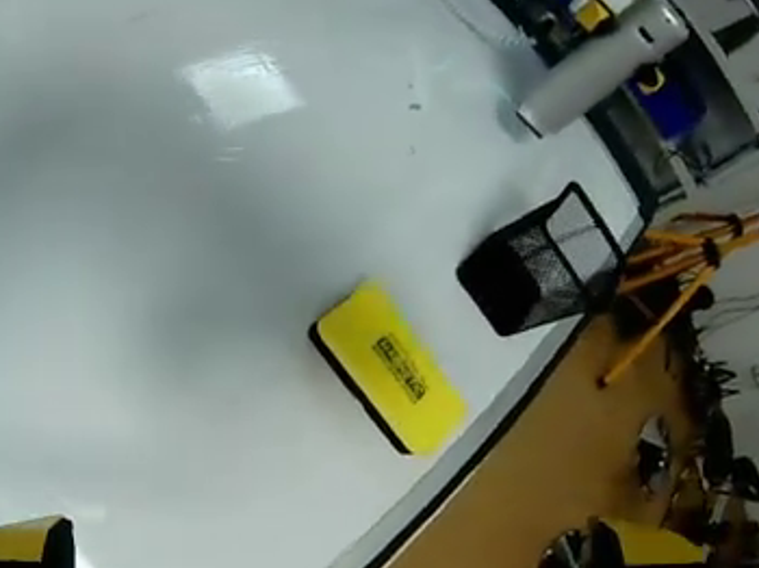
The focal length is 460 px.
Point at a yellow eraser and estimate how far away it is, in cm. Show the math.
Pixel: (367, 341)
Edge pixels: (338, 303), (443, 438)
Size in pixels = sqrt((443 - 338)^2 + (438 - 303)^2) = 171 px
Physical size: about 10.9 cm
Distance = focal length * physical size / size in pixels = 460 * 10.9 / 171 = 29.3 cm
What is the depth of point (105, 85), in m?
0.270
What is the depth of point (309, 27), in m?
0.357
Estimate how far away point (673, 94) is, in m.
1.169
